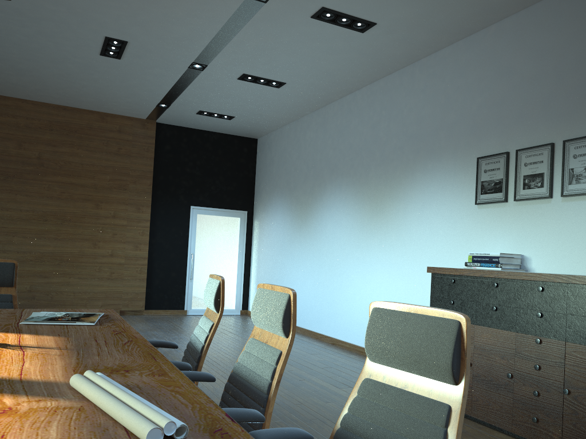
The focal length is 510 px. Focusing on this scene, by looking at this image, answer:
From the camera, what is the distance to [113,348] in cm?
227

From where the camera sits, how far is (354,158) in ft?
23.9

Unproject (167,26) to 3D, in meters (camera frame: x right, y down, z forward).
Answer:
(-1.37, -2.38, 5.56)

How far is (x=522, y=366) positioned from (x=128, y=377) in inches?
118

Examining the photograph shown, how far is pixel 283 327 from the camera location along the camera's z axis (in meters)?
2.09

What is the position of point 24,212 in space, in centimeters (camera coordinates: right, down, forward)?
(-460, -51, 868)

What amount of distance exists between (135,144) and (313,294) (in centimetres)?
446

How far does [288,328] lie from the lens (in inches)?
82.6

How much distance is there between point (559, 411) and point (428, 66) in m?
4.11

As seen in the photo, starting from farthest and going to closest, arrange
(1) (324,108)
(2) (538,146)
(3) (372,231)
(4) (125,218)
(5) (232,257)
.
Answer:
(5) (232,257)
(4) (125,218)
(1) (324,108)
(3) (372,231)
(2) (538,146)

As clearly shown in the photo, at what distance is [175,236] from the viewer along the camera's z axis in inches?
391

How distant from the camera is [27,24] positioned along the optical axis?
225 inches

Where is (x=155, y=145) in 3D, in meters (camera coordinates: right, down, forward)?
(-2.65, -1.88, 9.76)

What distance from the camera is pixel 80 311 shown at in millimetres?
3531

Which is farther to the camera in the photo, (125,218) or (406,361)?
(125,218)

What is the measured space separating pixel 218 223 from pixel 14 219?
364 centimetres

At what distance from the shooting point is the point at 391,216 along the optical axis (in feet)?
21.1

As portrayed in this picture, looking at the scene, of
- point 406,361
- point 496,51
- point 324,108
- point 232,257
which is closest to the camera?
point 406,361

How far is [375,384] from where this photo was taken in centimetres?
165

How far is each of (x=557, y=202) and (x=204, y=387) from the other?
140 inches

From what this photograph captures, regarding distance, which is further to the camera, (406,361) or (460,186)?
(460,186)

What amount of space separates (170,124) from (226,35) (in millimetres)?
4446

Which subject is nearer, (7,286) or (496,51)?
(7,286)
